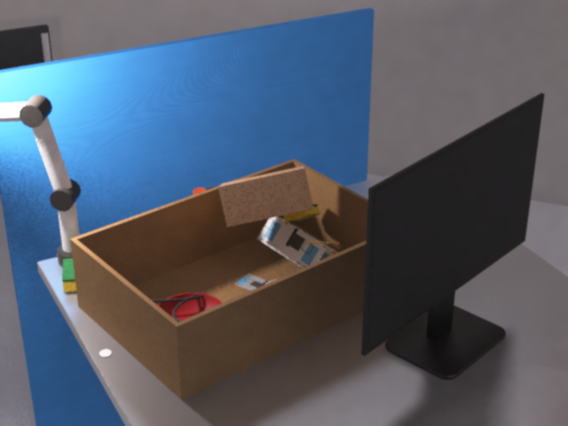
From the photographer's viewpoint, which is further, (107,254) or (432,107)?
(432,107)

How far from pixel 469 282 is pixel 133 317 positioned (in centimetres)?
77.0

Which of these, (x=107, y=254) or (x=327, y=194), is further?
(x=327, y=194)

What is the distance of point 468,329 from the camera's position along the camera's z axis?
6.960ft

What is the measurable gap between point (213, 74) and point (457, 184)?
975 millimetres

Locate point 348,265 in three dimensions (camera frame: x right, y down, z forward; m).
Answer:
(0.132, 0.108, 2.103)

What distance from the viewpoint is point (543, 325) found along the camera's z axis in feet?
7.060

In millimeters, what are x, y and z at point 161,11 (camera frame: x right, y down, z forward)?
(-575, -946, 4827)

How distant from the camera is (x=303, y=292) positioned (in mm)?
2046

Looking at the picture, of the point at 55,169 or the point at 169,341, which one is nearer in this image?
the point at 169,341

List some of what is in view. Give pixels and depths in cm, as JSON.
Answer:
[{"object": "monitor", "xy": [446, 241], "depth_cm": 195.2}]

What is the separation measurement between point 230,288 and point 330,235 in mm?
297

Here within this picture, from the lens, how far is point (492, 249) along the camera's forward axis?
2111 millimetres

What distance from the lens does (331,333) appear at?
83.79 inches

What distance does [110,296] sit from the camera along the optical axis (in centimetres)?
205.7

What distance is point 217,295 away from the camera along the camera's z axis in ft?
7.363

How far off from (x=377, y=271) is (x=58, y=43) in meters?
3.686

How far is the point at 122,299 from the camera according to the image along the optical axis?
2.012 m
